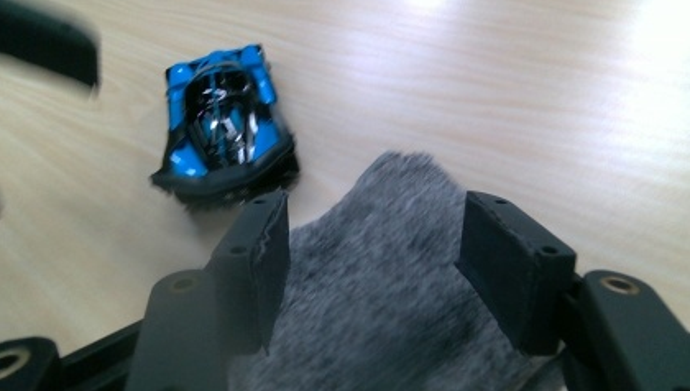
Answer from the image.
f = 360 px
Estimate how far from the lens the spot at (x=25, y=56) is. Looking through the camera, the spot at (x=25, y=56) is about 11.5 centimeters away.
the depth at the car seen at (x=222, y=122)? From the lens, the car seen at (x=222, y=122) is about 18.3 centimeters away.
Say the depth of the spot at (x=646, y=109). The spot at (x=646, y=109) has a depth from the camera of 19.9 centimeters.
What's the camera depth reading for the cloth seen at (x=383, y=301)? The camera sees the cloth seen at (x=383, y=301) at a depth of 14.3 centimeters.
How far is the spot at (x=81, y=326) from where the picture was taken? The range from the camera to the spot at (x=81, y=326) is 15.6 centimeters.
